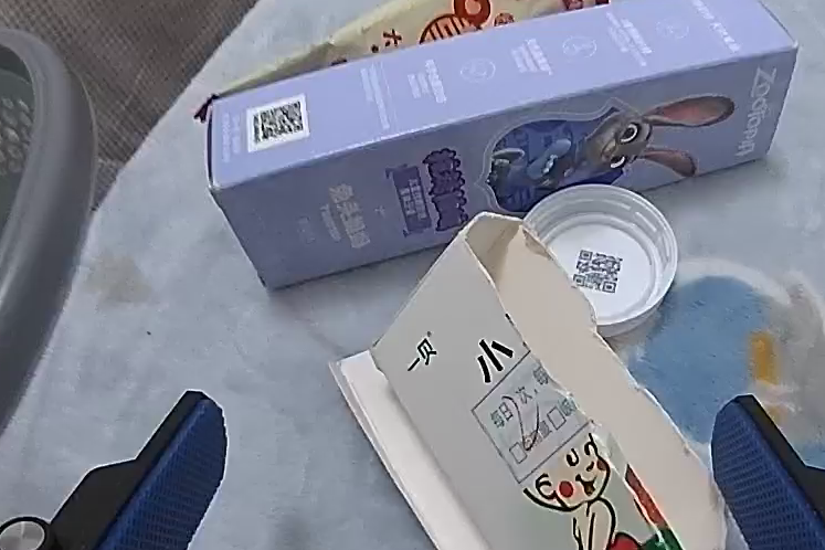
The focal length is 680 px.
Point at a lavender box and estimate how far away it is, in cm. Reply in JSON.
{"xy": [349, 164], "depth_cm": 15.1}
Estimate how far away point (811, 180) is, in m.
0.185
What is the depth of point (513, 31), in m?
0.167
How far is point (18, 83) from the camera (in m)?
0.259
